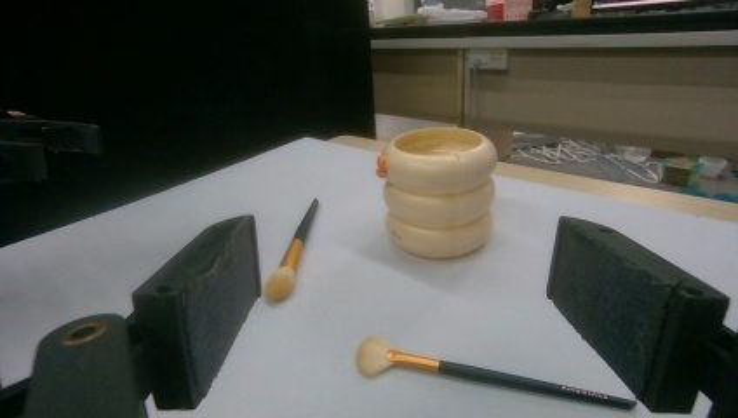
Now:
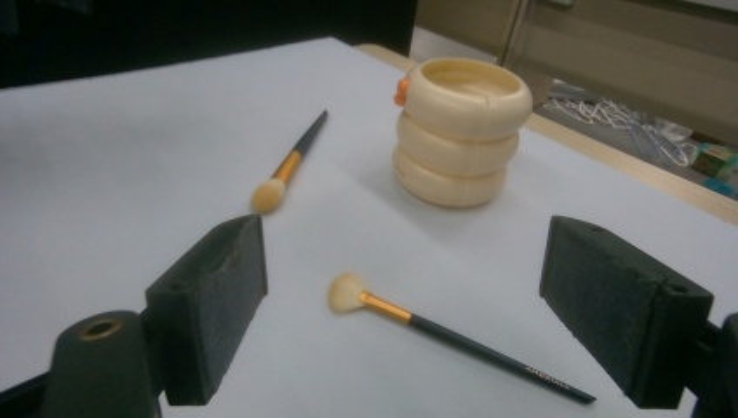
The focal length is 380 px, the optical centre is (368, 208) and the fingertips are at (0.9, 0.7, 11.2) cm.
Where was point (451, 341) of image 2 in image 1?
[486, 380]
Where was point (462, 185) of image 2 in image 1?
[454, 235]
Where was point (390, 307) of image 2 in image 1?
[418, 359]
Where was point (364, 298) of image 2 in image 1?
[392, 357]
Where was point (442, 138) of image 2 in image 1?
[427, 197]
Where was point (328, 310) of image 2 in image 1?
[359, 376]
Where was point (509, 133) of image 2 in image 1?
[483, 179]
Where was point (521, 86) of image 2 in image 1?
[482, 139]
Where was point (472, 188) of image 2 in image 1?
[465, 236]
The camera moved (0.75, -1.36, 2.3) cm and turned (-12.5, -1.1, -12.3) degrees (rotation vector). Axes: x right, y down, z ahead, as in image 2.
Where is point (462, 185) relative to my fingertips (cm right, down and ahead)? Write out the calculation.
Match in image 1: (454, 235)
Lens distortion: small
Without the rotation = (454, 235) rotated by (12.5, 1.1, 12.3) degrees = (463, 171)
Disparity in y = 171 - 185 = -14 px
Pixels from centre = 171 - 208 = -37 px
Depth = (focal length × move down - pixels from centre × move ahead) / disparity = (380 × (-1.36) - (-37) × 2.3) / (-14) = (-516.8 - (-85.1)) / (-14) = -431.7 / (-14) = 30.8 cm
Right of the camera = (x - centre x) × depth / focal length = (462 - 368) × 30.8 / 380 = 7.6 cm
Down from the camera = (y - centre y) × depth / focal length = (185 - 208) × 30.8 / 380 = -1.9 cm
Offset = (right, down, depth) - fingertips = (7.6, -1.9, 30.8) - (0.9, 0.7, 11.2) = (6.7, -2.6, 19.6) cm
Between the fingers? no
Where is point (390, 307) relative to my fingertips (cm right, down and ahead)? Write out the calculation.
Match in image 1: (418, 359)
Lens distortion: small
Without the rotation = (418, 359) rotated by (12.5, 1.1, 12.3) degrees = (399, 277)
Disparity in y = 277 - 307 = -30 px
Pixels from centre = 277 - 208 = 69 px
Depth = (focal length × move down - pixels from centre × move ahead) / disparity = (380 × (-1.36) - 69 × 2.3) / (-30) = (-516.8 - 158.7) / (-30) = -675.5 / (-30) = 22.5 cm
Right of the camera = (x - centre x) × depth / focal length = (390 - 368) × 22.5 / 380 = 1.3 cm
Down from the camera = (y - centre y) × depth / focal length = (307 - 208) × 22.5 / 380 = 5.9 cm
Offset = (right, down, depth) - fingertips = (1.3, 5.9, 22.5) - (0.9, 0.7, 11.2) = (0.4, 5.2, 11.3) cm
Between the fingers? no
